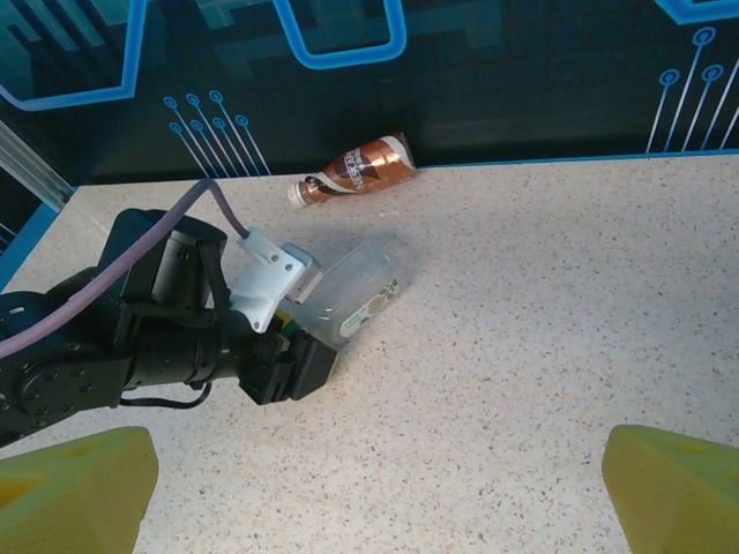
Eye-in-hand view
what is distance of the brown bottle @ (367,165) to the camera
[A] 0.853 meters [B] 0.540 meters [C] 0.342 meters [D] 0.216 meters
[B]
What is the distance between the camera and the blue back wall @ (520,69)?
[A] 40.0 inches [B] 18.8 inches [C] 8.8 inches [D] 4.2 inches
[B]
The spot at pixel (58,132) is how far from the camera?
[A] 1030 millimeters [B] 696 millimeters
[B]
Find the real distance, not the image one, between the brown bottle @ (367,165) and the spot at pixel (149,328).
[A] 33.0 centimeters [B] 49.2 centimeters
[A]
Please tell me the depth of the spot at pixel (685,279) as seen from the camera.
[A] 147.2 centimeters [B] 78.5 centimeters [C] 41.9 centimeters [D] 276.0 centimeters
[C]
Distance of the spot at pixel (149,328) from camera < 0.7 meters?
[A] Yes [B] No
[A]
